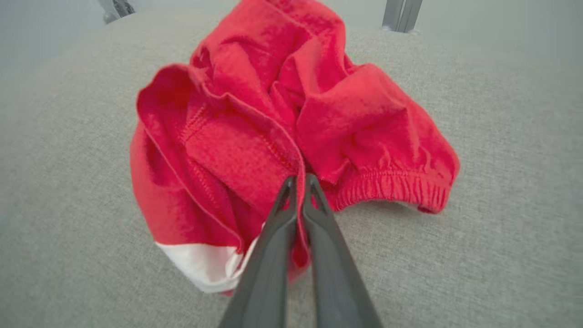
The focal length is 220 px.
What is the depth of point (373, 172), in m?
0.13
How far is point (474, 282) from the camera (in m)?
0.12
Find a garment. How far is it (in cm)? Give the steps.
Position in the image: (255, 114)
Opposite edges: (166, 254), (381, 70)
Size in the image = √((381 − 166)² + (254 − 70)²) = 283 px
Real size ≈ 14.9 cm
Distance from the camera = focal length × real size ÷ size in the image = 220 × 14.9 ÷ 283 = 11.6 cm
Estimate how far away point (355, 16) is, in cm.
55.6
